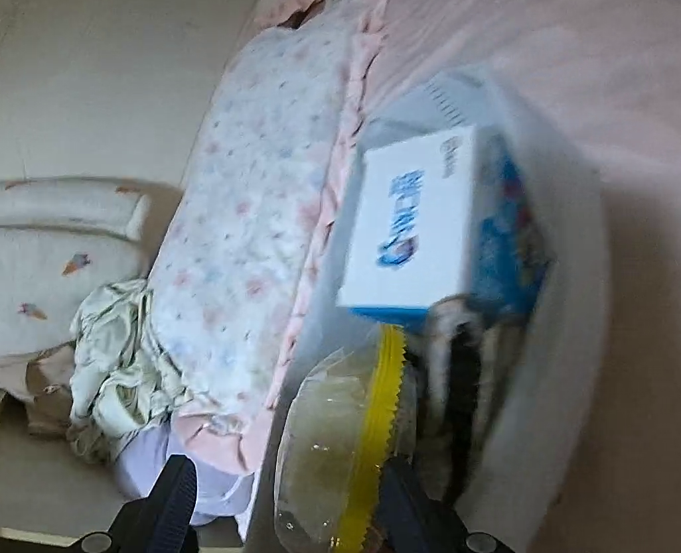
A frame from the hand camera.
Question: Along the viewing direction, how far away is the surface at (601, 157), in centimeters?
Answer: 20.4

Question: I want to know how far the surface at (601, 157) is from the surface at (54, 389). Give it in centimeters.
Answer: 79.2

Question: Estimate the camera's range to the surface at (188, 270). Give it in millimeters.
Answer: 530

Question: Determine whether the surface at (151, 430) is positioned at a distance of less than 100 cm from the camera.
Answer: yep

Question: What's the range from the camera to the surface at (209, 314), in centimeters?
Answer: 47.4

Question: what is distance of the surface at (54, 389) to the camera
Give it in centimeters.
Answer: 56.7

